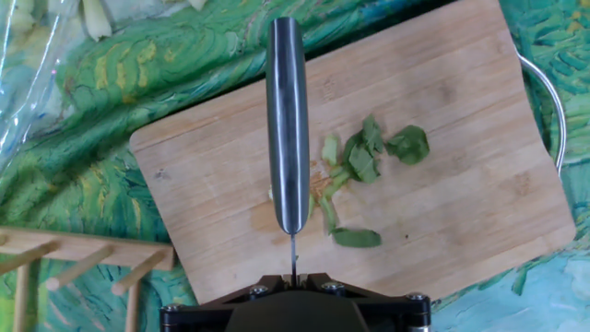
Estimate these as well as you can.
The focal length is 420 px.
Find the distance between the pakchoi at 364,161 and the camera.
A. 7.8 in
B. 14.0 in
B
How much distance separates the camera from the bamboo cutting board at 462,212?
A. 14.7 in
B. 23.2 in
A
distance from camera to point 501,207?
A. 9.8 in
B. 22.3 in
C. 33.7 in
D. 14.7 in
D
